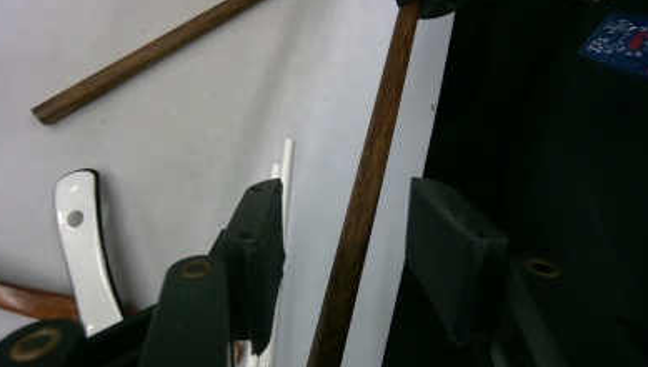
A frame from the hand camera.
[request] How far is the white handle at 85,231 to the surface at 212,261? Give it in m. Digits only.
[reply] 0.093
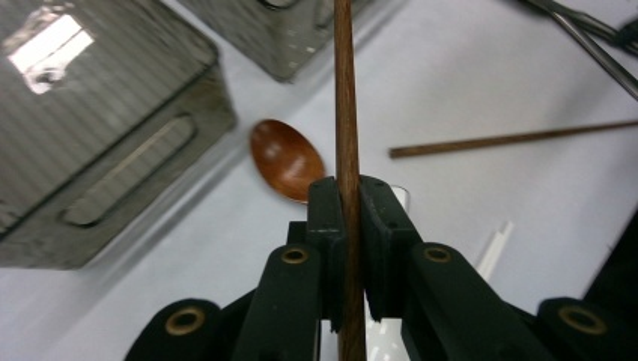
[request] How far is the surface at 149,263 to the surface at 154,214? Give it in m. Digits only.
[reply] 0.033
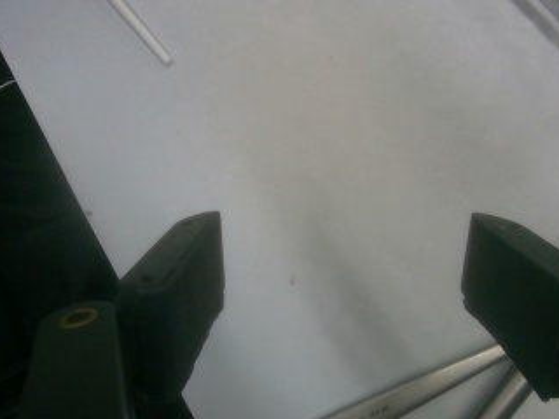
[request] How far is the surface at 9,84 to the thin white stick at 144,32? Give it in m. Digits only.
[reply] 0.128
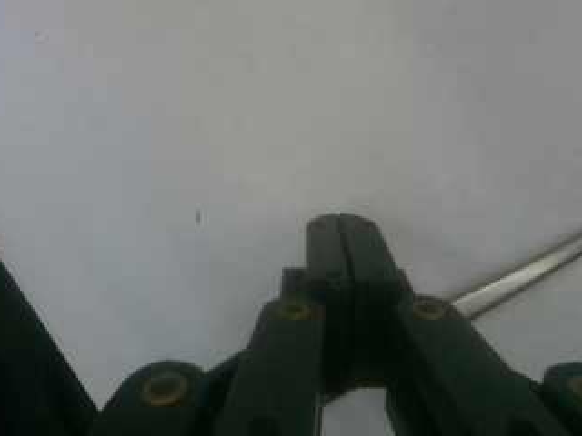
[request] How far is the surface at 561,82 to the surface at 39,180? Give it in m. Digits only.
[reply] 0.168
